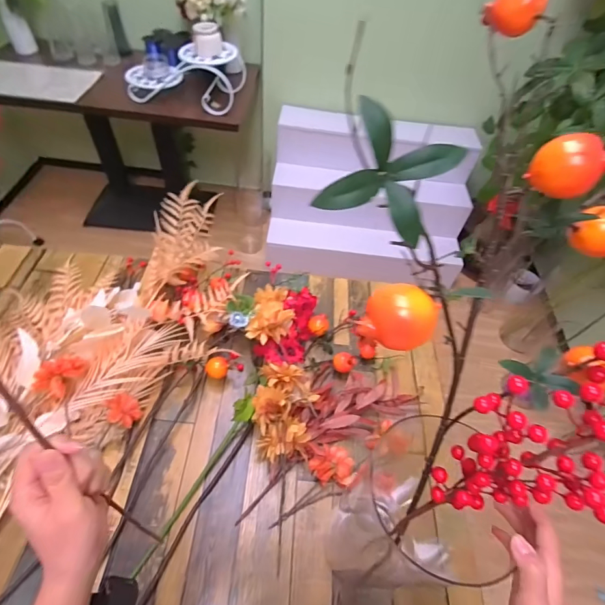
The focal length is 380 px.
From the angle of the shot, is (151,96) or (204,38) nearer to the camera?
(204,38)

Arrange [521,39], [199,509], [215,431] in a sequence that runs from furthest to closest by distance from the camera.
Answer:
1. [215,431]
2. [199,509]
3. [521,39]

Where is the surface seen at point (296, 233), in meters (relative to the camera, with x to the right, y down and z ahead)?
(-0.030, -0.339, 1.856)

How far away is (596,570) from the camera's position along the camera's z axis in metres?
1.34

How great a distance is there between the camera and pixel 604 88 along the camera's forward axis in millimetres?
1228

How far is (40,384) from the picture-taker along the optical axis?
26.61 inches

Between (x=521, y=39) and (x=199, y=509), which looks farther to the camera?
(x=199, y=509)

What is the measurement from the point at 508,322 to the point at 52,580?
1917 mm

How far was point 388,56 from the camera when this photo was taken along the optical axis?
1953 mm

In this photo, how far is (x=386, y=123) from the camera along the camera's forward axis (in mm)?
167

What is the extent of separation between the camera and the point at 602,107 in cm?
114.2

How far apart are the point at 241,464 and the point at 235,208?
138.5 cm

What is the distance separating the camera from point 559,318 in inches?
65.20

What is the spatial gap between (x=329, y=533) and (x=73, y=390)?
0.54 meters

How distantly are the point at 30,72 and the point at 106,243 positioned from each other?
85.0 centimetres

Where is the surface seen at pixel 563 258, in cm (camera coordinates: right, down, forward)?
(110.2, -18.5, 158.7)

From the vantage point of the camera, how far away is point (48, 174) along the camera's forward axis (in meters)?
1.89

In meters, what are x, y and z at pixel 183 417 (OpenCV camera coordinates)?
(-0.238, 0.230, 0.749)

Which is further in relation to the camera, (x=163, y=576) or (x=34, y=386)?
(x=34, y=386)

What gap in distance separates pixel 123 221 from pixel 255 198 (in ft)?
2.68

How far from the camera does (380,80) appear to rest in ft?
6.72

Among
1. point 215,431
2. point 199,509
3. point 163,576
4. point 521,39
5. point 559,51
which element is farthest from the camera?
point 559,51

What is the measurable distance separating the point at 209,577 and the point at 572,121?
1585mm
